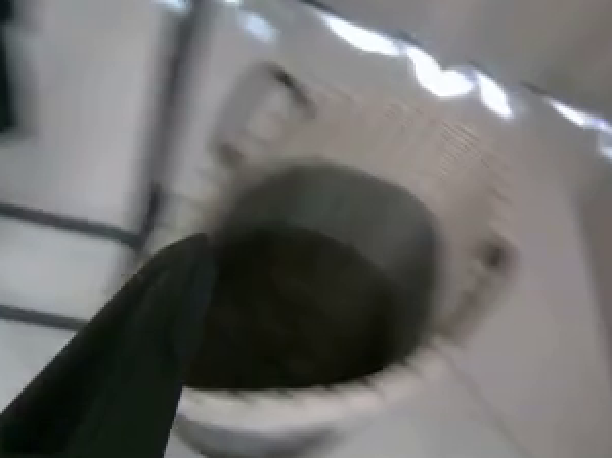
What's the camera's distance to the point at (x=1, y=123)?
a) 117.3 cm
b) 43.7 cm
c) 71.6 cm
c
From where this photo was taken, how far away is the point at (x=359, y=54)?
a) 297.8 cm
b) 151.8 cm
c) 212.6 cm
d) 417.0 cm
b
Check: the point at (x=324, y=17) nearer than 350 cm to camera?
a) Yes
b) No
a
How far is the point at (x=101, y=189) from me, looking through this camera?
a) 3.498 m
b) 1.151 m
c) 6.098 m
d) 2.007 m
b
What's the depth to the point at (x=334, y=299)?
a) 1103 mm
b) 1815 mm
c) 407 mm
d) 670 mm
a
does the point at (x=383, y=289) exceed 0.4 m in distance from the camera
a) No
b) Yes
b
